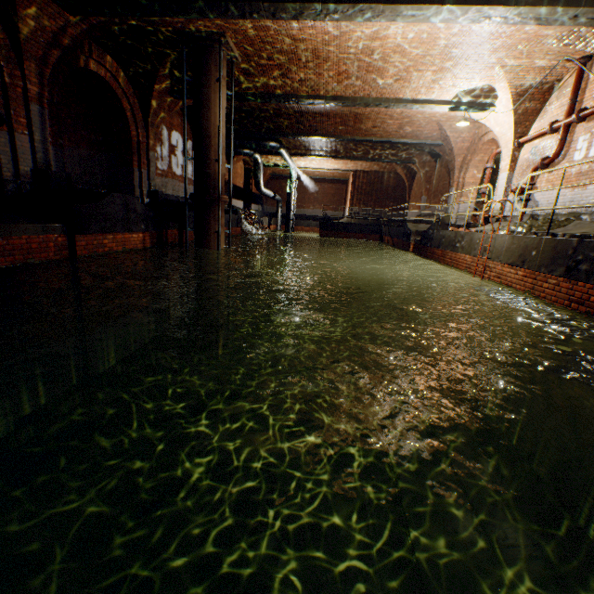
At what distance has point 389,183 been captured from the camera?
82.2ft

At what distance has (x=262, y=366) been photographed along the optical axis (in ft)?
36.1

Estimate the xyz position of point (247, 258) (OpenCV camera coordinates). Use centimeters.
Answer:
(-360, -280, 2156)

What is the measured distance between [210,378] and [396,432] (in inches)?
223

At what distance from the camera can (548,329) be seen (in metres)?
5.59

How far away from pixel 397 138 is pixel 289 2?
10901 millimetres

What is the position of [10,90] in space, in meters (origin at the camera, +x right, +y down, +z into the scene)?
(-6.65, -4.80, 6.90)

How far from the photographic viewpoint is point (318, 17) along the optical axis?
652 cm

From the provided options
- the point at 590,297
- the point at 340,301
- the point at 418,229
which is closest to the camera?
the point at 590,297

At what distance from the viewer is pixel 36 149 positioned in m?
7.55

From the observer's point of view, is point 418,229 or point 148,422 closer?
point 148,422

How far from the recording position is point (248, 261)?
21.6 m

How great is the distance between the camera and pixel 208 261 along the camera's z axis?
32.4 ft

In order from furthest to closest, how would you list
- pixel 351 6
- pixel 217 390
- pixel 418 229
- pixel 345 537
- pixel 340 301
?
pixel 340 301 > pixel 418 229 > pixel 217 390 > pixel 351 6 > pixel 345 537

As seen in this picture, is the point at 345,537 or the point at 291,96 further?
the point at 291,96

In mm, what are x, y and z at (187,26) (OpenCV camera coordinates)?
(-2857, -7088, 7781)

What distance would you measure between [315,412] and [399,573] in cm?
400

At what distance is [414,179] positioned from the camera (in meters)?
24.2

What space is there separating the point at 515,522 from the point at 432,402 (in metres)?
3.56

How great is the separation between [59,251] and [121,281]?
72.5 inches

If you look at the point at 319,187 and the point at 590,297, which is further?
the point at 319,187

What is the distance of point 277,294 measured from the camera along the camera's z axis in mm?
20609

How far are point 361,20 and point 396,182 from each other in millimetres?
20052
